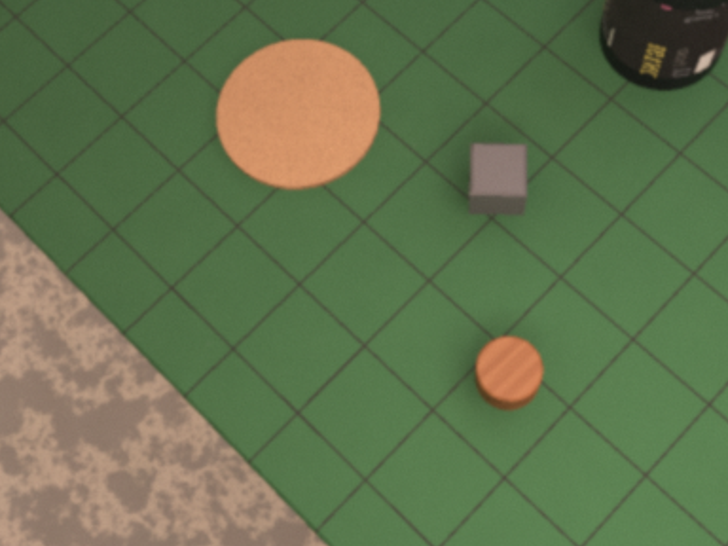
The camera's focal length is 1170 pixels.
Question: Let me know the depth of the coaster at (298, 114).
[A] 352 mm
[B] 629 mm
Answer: B

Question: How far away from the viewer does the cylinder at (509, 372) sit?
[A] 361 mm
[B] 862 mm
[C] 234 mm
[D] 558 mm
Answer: D

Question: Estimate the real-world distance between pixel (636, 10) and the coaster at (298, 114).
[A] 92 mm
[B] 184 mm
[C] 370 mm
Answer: B

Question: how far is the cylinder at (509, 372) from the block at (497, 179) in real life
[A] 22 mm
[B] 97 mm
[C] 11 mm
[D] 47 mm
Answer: B

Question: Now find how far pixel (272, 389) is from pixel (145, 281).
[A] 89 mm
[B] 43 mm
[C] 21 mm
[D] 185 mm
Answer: A

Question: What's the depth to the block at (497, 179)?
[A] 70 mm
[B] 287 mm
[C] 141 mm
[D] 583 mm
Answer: D

